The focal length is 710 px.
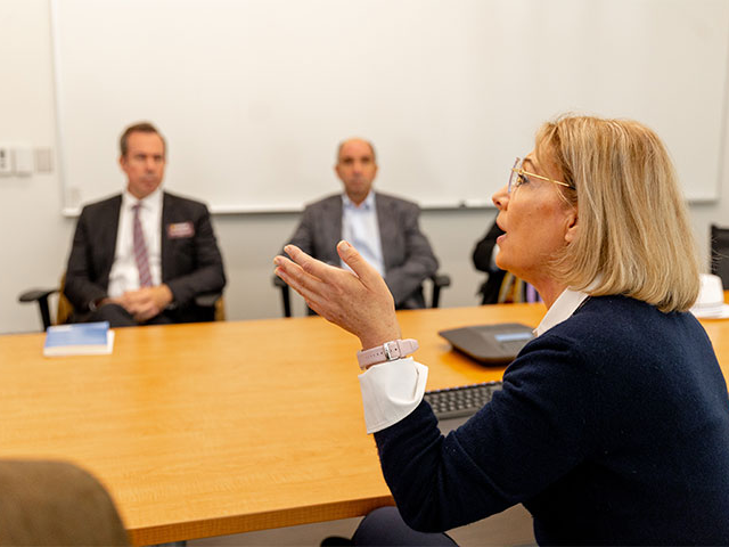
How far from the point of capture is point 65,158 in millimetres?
3760

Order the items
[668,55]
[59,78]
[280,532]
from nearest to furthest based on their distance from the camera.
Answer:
[280,532] < [59,78] < [668,55]

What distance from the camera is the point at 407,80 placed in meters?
4.15

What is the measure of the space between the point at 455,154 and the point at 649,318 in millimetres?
3354

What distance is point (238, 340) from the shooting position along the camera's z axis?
2.19m

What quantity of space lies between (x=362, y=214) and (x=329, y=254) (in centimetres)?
32

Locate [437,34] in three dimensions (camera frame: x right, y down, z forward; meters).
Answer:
(0.43, -1.39, 4.16)

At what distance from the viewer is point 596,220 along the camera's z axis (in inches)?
43.0

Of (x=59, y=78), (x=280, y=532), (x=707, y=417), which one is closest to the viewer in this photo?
(x=707, y=417)

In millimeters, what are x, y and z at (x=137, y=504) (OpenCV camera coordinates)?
(-378, 384, 1180)

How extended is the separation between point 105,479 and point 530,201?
0.90 metres

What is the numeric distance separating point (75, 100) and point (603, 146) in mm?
3295

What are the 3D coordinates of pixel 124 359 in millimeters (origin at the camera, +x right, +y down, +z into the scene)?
(-664, 238, 1962)

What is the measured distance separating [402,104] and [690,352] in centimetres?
330

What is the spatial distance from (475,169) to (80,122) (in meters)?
2.28

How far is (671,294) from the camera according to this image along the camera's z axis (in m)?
1.08

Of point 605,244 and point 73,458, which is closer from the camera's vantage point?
point 605,244

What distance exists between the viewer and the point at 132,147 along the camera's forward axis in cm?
333

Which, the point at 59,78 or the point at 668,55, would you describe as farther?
the point at 668,55

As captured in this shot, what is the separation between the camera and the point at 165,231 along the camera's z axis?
3.43 metres

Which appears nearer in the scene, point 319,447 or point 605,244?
point 605,244

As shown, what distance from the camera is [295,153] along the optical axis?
13.3 feet

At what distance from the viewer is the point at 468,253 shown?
447 cm
